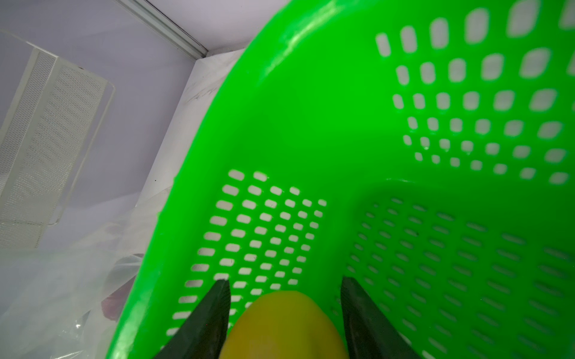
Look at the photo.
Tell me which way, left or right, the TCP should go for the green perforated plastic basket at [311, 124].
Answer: right
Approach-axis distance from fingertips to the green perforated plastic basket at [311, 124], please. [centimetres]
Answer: 3.1
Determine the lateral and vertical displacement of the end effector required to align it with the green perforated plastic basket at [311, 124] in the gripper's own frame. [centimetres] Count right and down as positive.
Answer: 1.4, -6.5
